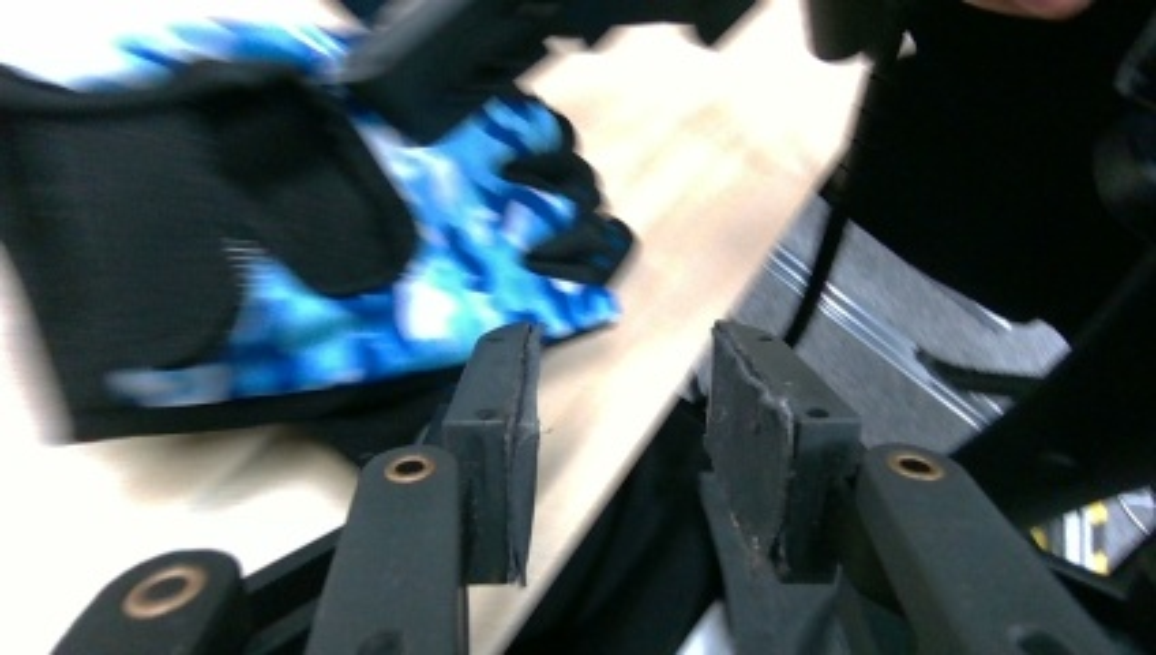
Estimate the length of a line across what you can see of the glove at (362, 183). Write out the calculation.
Physical span ≈ 11.6 cm
Endpoints: (26, 280), (566, 126)
Span in the image = √((566 − 26)² + (280 − 126)²) = 562 px
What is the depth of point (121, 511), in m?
0.106
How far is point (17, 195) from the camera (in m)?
0.087
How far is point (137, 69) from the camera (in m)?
0.099
